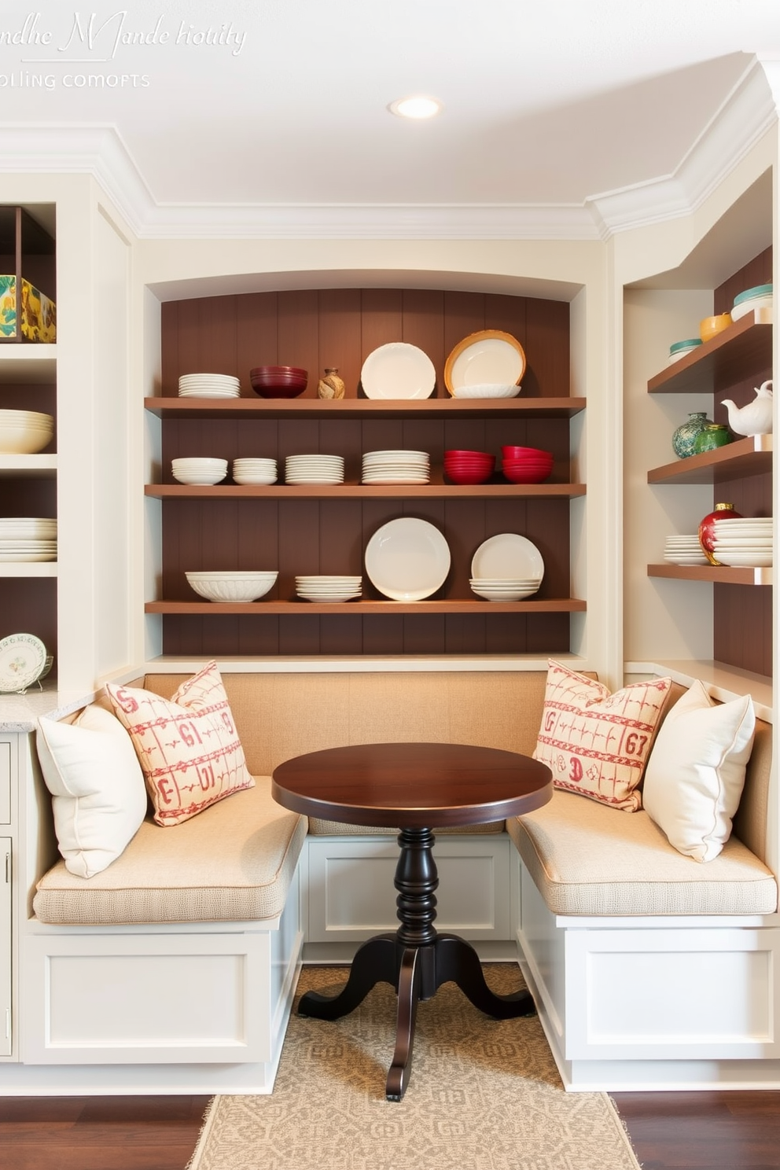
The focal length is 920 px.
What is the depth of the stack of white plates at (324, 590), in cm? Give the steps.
Edges: (296, 588), (362, 588)
Real span: about 24.0 cm
Span in pixels = 362 - 296 = 66 px
Distance = focal length * real span / span in pixels = 920 * 24.0 / 66 = 334.5 cm
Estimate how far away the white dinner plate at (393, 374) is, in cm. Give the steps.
Edges: (360, 371), (435, 371)
Real span: about 28.7 cm
Span in pixels = 435 - 360 = 75 px
Distance = focal length * real span / span in pixels = 920 * 28.7 / 75 = 352.1 cm
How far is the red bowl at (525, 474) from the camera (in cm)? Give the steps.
Edges: (503, 474), (549, 474)
Real span: about 17.2 cm
Span in pixels = 549 - 503 = 46 px
Distance = focal length * real span / span in pixels = 920 * 17.2 / 46 = 344.0 cm
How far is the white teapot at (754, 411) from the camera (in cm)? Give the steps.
Edges: (767, 380), (767, 433)
Real span: about 14.4 cm
Span in pixels = 433 - 380 = 53 px
Distance = focal length * real span / span in pixels = 920 * 14.4 / 53 = 250.0 cm
